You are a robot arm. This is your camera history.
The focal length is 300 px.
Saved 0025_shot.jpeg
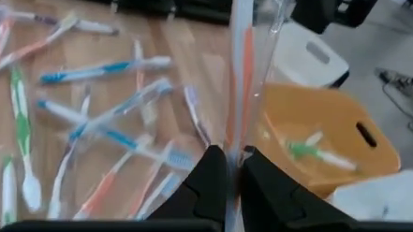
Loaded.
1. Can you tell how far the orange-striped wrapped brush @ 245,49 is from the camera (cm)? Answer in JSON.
{"answer_cm": 9.4}
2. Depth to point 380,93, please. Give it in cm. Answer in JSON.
{"answer_cm": 287.7}
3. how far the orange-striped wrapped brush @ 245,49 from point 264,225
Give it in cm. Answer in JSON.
{"answer_cm": 5.2}
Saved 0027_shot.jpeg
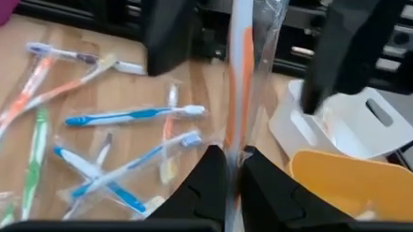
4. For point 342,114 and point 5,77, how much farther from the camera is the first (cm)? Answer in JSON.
{"answer_cm": 16.6}
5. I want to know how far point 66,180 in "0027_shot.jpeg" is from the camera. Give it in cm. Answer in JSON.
{"answer_cm": 31.5}
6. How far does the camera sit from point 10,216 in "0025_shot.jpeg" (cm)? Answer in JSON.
{"answer_cm": 24.9}
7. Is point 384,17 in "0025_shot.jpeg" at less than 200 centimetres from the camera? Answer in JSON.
{"answer": false}
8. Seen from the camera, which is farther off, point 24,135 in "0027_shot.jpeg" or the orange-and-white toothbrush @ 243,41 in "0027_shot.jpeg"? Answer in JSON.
{"answer": "point 24,135 in \"0027_shot.jpeg\""}
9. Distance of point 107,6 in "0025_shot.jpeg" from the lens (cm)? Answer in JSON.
{"answer_cm": 52.4}
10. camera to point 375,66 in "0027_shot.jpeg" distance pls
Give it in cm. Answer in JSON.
{"answer_cm": 14.9}
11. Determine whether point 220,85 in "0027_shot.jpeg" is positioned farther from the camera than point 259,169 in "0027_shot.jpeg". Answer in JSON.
{"answer": true}
